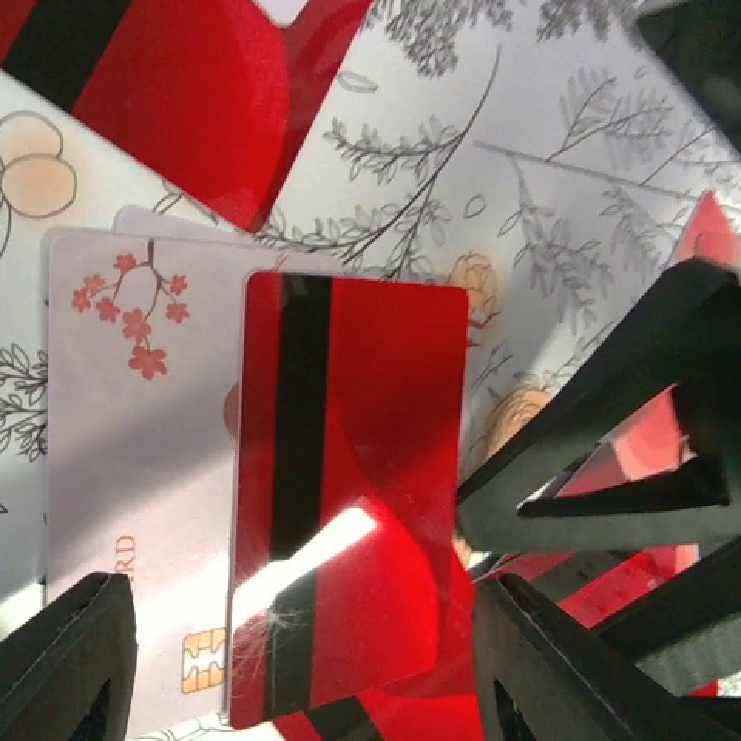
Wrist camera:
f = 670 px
(1) Give me the longest visible dimension of the red card at (352, 595). Tell me briefly.
Solution: At full length, the red card at (352, 595) measures close to 87 millimetres.
(2) Please report the distance between the lens and the red card at (352, 595). Tell me briefly.
Solution: Along the camera's viewing axis, the red card at (352, 595) is 138 millimetres out.
